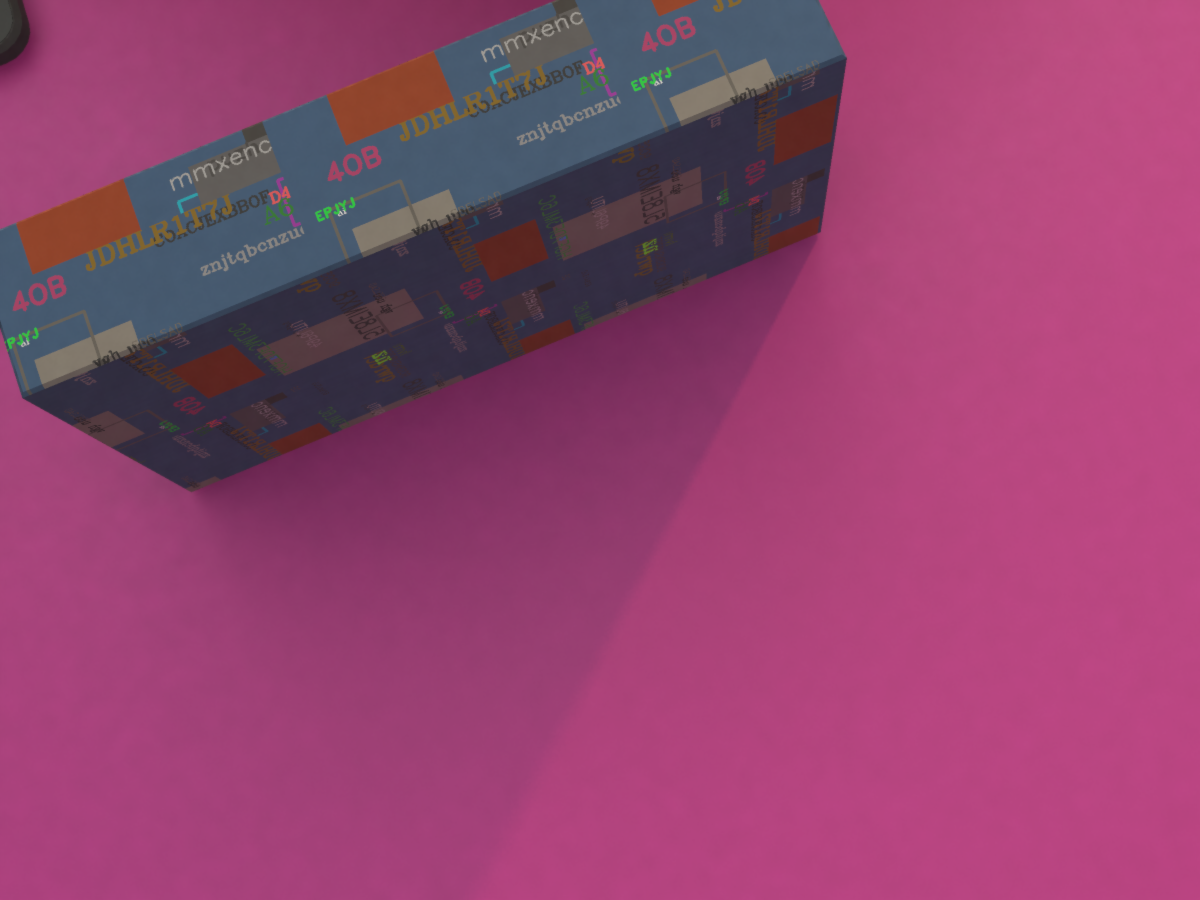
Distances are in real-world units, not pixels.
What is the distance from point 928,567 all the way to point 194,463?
18.4cm

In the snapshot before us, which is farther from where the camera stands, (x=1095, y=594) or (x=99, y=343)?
(x=1095, y=594)

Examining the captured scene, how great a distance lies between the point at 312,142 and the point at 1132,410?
21.2cm

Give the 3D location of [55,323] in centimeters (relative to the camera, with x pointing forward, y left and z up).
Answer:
(30.4, 10.9, 2.5)

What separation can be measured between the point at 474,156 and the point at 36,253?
0.300ft

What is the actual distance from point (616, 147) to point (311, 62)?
0.153 meters

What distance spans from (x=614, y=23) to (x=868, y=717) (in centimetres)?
17.5

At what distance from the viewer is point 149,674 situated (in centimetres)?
38.6

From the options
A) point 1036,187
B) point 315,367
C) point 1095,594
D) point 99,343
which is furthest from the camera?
point 1036,187

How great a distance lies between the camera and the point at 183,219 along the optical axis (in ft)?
1.005

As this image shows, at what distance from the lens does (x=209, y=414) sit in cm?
34.9

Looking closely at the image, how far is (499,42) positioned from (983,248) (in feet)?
0.490

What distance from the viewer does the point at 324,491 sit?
1.290 ft

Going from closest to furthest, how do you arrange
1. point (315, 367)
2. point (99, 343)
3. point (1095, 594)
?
point (99, 343), point (315, 367), point (1095, 594)

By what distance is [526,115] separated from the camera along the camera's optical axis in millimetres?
305

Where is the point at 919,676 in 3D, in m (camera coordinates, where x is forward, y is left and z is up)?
(0.370, -0.078, -0.055)

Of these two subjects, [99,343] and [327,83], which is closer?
[99,343]

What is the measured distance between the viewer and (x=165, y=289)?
0.303m

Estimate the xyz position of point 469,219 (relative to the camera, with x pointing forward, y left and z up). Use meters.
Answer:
(0.305, 0.026, 0.046)

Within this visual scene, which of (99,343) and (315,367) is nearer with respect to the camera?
(99,343)

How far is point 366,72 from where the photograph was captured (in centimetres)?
41.9

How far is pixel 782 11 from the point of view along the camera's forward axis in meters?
0.305

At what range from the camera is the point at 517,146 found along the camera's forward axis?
304 millimetres
